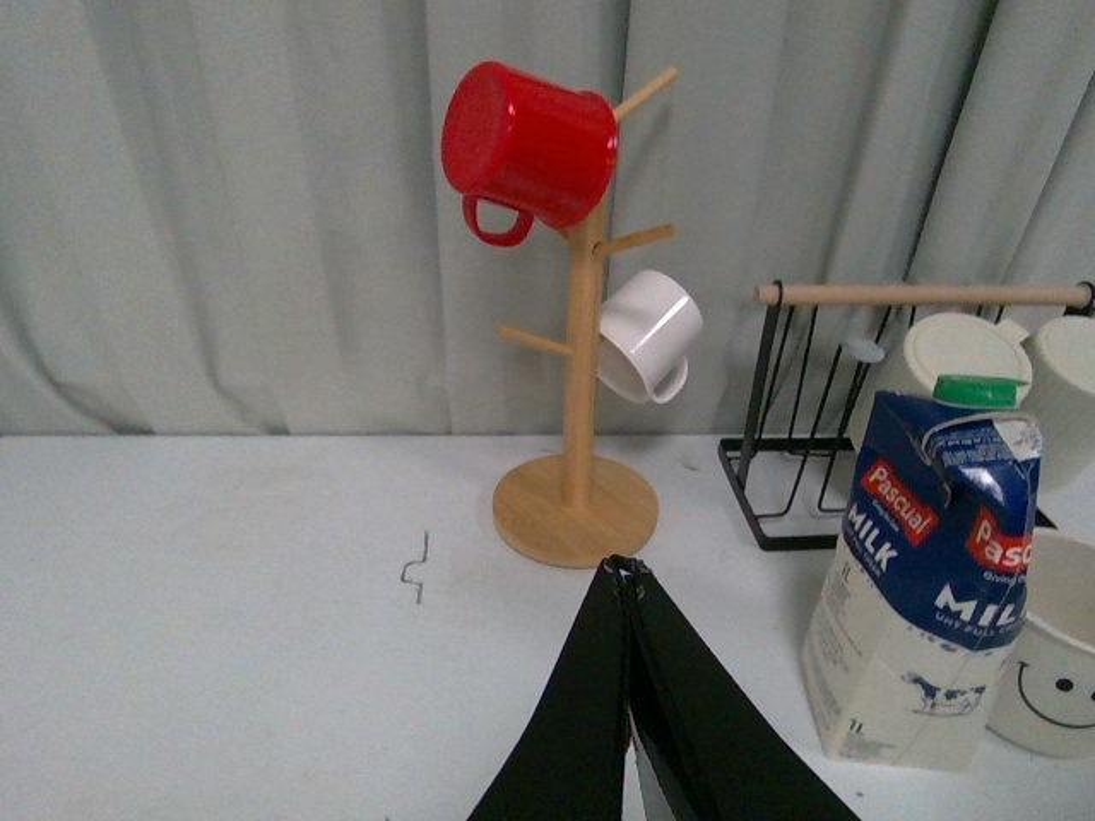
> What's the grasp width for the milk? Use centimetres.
Measured across, the milk comes to 9.1 centimetres.
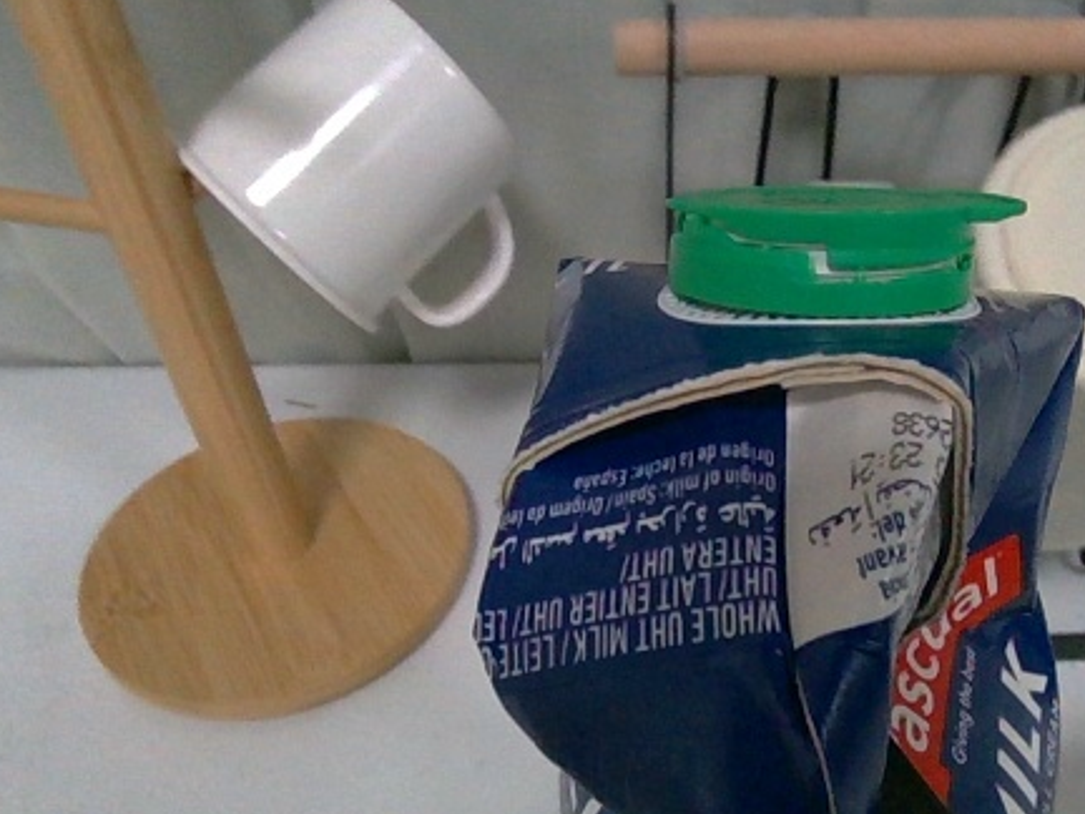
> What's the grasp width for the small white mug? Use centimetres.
Measured across, the small white mug comes to 8.9 centimetres.
